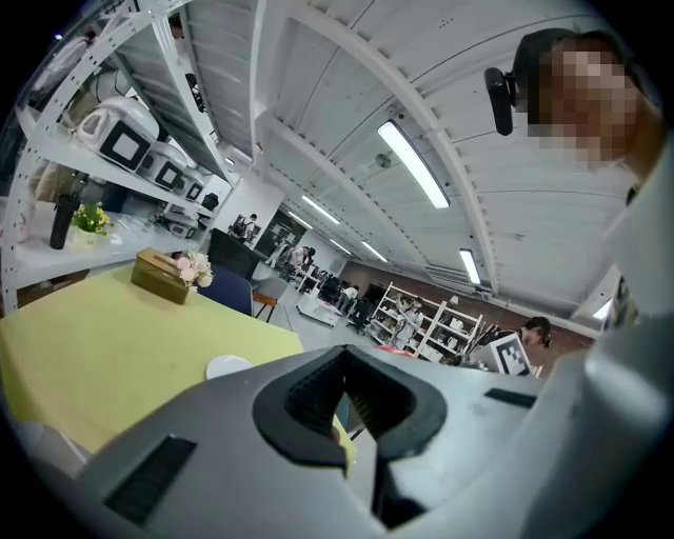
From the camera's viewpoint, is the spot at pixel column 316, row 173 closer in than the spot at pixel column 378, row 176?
nope
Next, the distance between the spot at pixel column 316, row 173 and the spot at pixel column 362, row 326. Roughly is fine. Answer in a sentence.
I get 4.3 m.
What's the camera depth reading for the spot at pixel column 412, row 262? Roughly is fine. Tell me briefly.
4.3 m or so.
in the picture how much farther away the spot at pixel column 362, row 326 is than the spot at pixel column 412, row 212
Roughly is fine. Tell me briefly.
Looks like 1.8 m.
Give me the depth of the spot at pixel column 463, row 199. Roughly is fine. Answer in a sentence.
I'd say 1.5 m.
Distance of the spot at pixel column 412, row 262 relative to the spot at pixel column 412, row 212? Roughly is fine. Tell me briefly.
About 2.0 m, straight-line.
